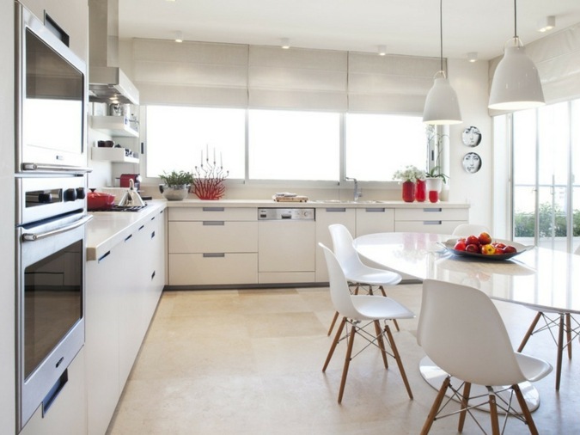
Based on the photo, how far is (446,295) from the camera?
167 centimetres

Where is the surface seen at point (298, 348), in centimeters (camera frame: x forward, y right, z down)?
(317, 6, 89)

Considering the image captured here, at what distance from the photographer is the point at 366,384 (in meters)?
2.61

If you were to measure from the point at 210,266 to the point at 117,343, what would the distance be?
2629 millimetres

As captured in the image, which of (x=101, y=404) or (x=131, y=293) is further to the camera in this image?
(x=131, y=293)

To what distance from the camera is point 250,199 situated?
5.46m

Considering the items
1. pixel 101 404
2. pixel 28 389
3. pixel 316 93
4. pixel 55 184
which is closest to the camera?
pixel 28 389

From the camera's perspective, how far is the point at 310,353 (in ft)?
10.1

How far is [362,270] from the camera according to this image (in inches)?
139

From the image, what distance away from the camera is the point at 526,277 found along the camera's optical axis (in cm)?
207

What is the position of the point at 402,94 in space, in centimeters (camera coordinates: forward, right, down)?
(568, 137, -150)

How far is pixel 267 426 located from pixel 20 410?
1.29m

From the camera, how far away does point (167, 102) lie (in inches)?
203

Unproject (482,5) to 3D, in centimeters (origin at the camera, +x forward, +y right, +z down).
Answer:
(413, 170, -187)

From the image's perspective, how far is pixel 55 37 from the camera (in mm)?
1315

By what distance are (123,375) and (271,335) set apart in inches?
49.9

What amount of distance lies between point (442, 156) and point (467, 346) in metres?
4.55

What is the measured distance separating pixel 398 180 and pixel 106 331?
429 centimetres

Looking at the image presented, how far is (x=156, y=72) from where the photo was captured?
16.7 ft

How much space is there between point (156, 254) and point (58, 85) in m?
2.78

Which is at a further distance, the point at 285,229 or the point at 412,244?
the point at 285,229

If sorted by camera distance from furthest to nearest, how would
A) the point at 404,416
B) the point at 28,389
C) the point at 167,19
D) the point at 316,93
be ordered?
the point at 316,93 > the point at 167,19 > the point at 404,416 > the point at 28,389
